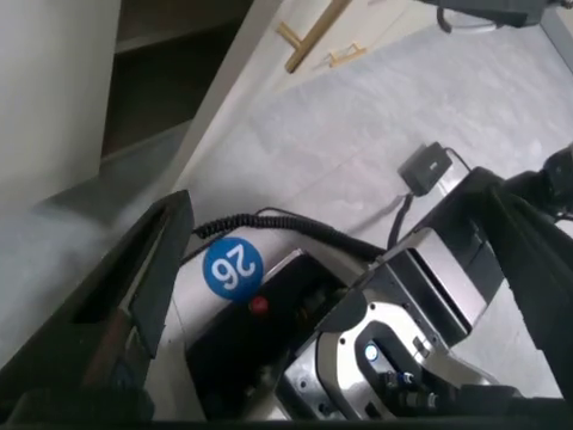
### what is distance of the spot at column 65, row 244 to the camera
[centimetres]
It's roughly 73 centimetres from the lens.

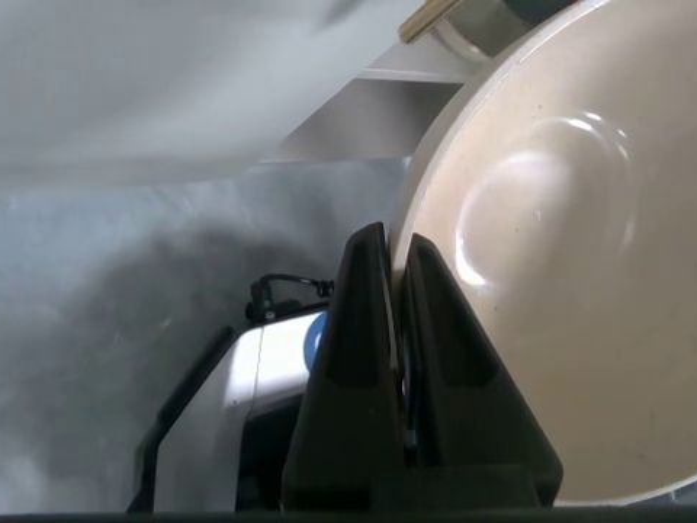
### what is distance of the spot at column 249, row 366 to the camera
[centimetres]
It's roughly 52 centimetres from the lens.

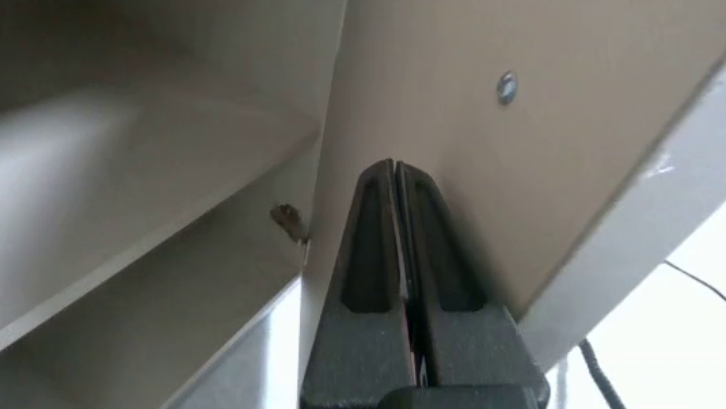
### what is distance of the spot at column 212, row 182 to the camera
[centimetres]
It's roughly 42 centimetres from the lens.

